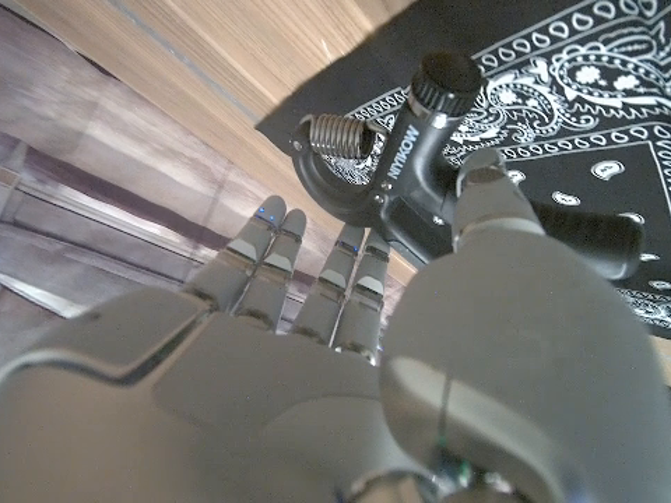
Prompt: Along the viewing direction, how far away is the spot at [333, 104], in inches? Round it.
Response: 13 inches

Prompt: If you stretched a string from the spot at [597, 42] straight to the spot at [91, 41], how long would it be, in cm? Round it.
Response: 61 centimeters

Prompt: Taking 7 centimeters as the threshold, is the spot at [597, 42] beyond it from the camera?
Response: yes

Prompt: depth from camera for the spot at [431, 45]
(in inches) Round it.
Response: 9 inches

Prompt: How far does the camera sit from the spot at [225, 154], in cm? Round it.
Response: 66 centimeters

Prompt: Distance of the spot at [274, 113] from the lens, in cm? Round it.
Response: 40 centimeters

